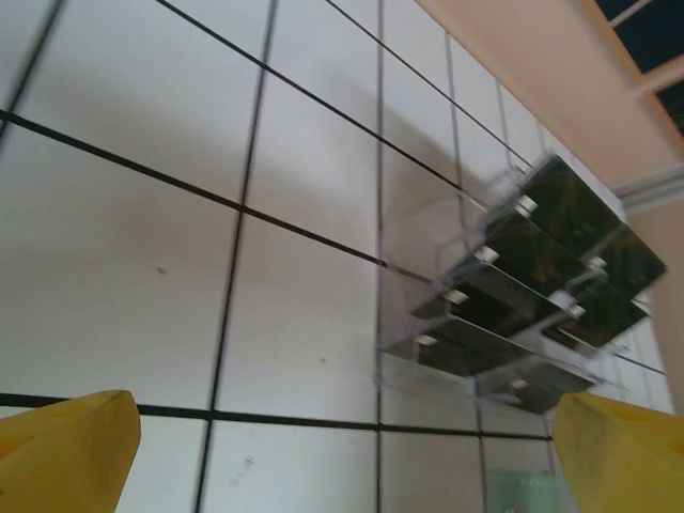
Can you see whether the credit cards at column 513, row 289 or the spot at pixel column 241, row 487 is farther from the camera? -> credit cards at column 513, row 289
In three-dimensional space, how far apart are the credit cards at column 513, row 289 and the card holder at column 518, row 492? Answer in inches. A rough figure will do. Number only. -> 7
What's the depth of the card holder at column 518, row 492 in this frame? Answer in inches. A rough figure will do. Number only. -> 12
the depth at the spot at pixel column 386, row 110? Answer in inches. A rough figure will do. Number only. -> 13
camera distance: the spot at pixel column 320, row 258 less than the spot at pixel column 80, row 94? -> No
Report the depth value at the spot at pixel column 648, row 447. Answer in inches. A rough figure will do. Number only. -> 3
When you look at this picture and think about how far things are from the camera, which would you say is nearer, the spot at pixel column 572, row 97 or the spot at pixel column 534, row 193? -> spot at pixel column 534, row 193
